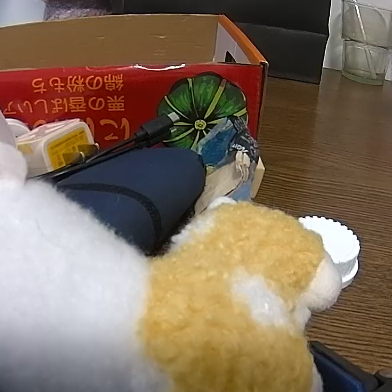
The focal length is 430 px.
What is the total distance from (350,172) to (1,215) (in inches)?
10.07

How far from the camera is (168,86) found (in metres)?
0.245

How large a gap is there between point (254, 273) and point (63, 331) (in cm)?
4.8

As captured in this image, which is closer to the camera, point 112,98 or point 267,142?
point 112,98

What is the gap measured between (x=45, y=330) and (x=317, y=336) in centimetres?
12.0

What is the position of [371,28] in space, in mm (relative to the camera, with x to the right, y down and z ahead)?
(240, -233, 515)

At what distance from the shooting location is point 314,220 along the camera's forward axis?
20.5 cm

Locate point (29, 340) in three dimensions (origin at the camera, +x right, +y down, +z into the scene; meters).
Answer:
(-0.035, 0.030, 0.082)

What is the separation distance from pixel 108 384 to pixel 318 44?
1.561ft

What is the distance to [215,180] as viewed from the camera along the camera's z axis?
223 mm

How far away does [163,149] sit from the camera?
0.758 ft

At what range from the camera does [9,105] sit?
251 mm

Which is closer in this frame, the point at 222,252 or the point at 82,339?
the point at 82,339

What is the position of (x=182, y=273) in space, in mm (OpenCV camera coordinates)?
(-3, 18, 99)

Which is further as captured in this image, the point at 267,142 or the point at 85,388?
the point at 267,142

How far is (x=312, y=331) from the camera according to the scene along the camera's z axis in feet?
0.547

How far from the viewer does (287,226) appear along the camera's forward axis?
123mm

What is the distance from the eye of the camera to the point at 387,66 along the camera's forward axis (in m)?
0.524

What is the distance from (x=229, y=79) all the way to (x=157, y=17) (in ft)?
0.767

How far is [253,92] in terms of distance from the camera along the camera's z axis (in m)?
0.247

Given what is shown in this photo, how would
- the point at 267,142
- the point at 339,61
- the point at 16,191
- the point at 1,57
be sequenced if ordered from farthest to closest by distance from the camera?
the point at 339,61 > the point at 1,57 > the point at 267,142 > the point at 16,191

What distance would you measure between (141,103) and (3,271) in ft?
0.593

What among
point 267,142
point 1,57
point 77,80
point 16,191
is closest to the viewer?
point 16,191
